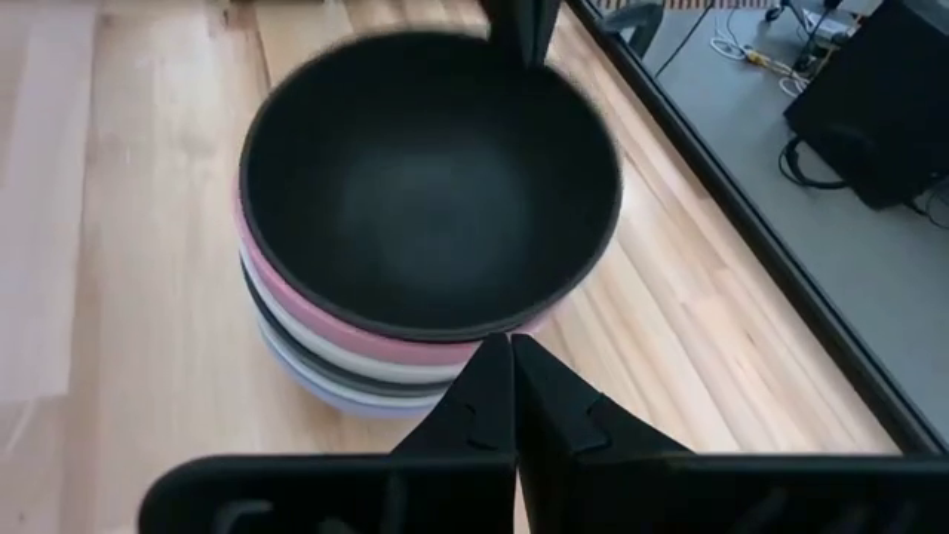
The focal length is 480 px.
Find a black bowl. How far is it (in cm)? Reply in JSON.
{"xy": [430, 177], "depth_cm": 23.3}
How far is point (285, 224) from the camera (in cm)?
19.9
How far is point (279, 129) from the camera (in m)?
0.197
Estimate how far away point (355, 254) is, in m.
0.214
